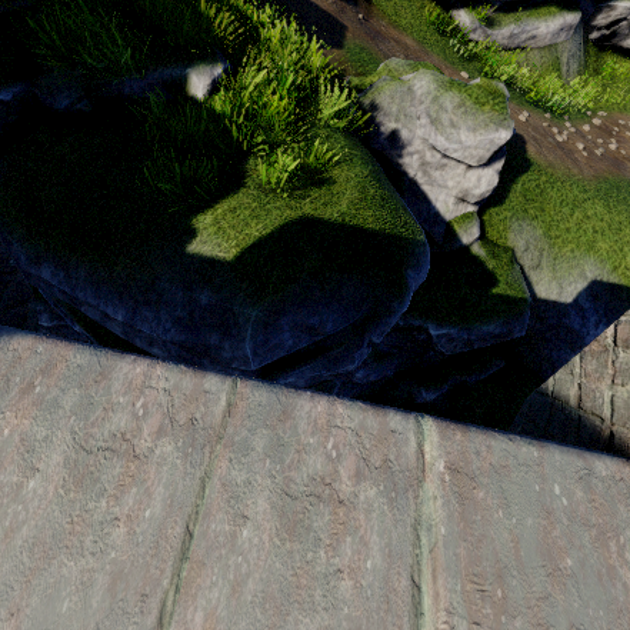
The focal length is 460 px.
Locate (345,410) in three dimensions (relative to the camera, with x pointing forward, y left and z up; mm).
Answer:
(1490, -90, -296)

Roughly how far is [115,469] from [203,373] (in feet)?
1.24

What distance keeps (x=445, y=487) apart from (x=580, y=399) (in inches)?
35.7

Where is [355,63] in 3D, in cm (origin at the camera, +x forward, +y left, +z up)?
(1090, -97, 627)

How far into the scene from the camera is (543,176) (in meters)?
12.2

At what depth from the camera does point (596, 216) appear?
41.0 feet

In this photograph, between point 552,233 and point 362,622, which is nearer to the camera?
point 362,622

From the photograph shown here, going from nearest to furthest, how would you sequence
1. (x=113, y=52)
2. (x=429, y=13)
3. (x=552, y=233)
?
(x=113, y=52), (x=552, y=233), (x=429, y=13)

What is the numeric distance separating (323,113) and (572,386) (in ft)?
20.6

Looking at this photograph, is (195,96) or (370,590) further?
(195,96)

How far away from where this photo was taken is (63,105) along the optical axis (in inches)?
245

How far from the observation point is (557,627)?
49.1 inches

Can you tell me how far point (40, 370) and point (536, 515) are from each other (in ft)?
5.08

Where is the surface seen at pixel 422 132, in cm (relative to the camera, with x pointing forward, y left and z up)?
(900, -212, 369)

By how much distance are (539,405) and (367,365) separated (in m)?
7.61

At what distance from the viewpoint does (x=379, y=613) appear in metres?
1.21

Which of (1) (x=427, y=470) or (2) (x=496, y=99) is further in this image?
(2) (x=496, y=99)

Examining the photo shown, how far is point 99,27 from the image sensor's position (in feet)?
20.0

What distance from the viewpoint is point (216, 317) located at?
547 cm

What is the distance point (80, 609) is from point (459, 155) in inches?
375

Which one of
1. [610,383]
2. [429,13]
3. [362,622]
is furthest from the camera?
[429,13]

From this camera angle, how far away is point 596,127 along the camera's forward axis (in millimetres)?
16093

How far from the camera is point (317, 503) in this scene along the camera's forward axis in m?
1.32
